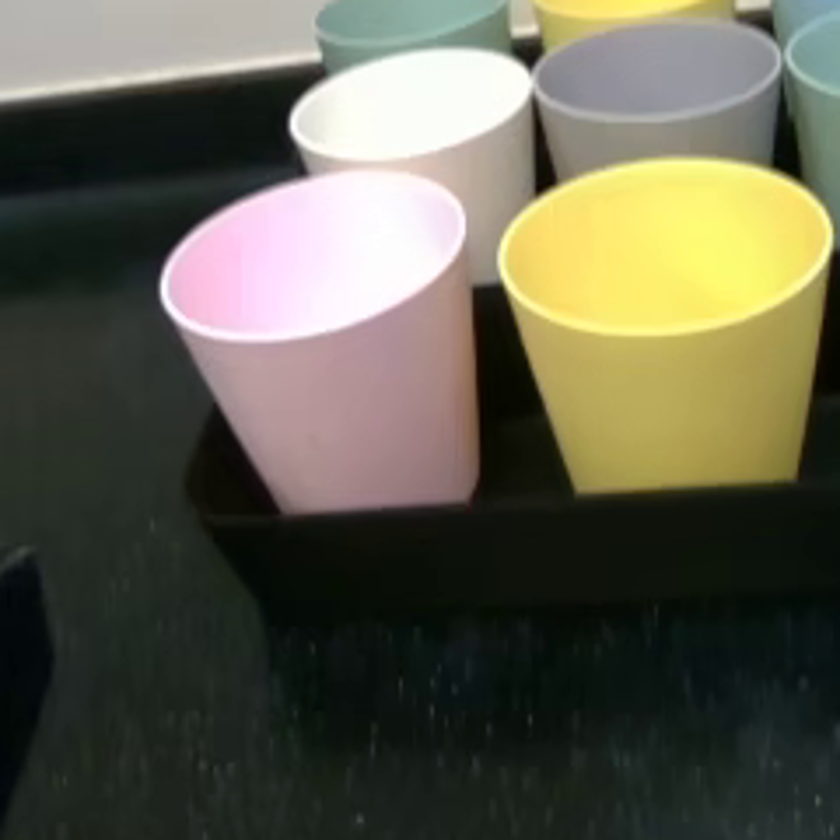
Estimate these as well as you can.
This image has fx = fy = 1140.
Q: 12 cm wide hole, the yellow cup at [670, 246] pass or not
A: Yes
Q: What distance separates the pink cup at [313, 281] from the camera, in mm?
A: 295
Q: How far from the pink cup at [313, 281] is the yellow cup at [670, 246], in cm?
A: 9.3
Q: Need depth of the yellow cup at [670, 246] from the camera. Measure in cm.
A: 29.1
